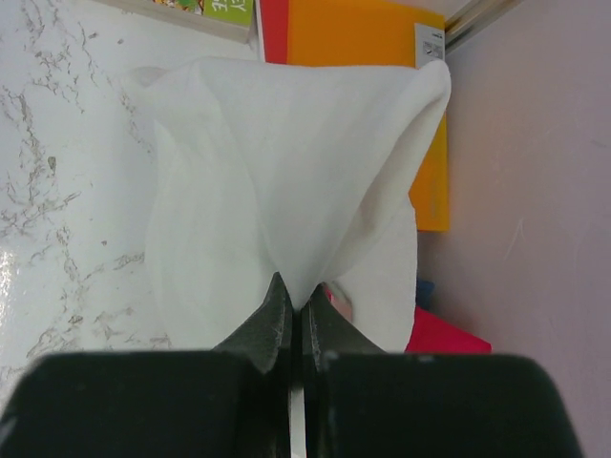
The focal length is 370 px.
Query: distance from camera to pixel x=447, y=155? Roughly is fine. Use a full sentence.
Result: Pixel x=447, y=155 sits 53 cm from the camera.
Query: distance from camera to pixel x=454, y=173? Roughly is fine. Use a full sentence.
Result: Pixel x=454, y=173 sits 52 cm from the camera.
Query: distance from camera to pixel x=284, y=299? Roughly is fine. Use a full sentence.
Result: Pixel x=284, y=299 sits 11 cm from the camera.
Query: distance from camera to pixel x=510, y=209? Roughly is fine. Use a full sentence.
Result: Pixel x=510, y=209 sits 42 cm from the camera.
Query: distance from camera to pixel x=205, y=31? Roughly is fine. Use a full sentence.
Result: Pixel x=205, y=31 sits 43 cm from the camera.
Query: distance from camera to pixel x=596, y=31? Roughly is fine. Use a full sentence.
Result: Pixel x=596, y=31 sits 36 cm from the camera.
